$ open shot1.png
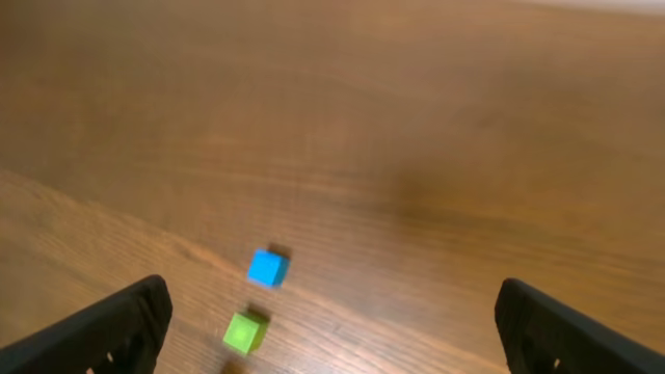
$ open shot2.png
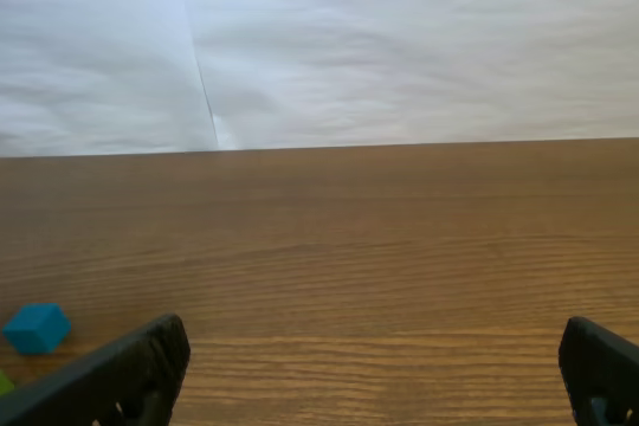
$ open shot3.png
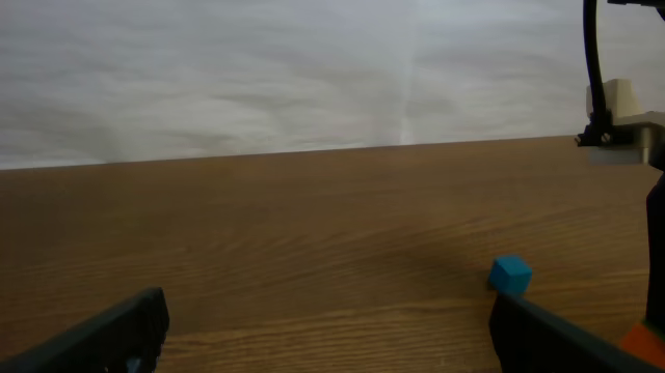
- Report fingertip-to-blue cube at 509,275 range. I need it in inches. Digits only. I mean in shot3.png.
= 11.5
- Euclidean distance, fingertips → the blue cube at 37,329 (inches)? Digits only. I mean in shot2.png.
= 13.1
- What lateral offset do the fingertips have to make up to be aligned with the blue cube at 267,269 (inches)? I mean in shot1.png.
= left: 2.5
